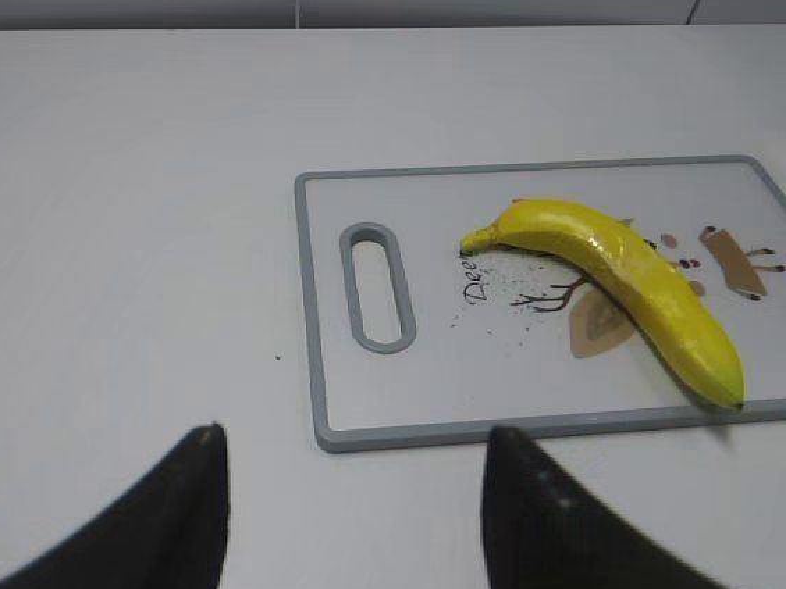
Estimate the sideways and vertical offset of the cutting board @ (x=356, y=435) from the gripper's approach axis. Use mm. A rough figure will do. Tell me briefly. Shift 3 mm to the right and 133 mm down.
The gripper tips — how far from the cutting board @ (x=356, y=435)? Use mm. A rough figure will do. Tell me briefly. roughly 263 mm
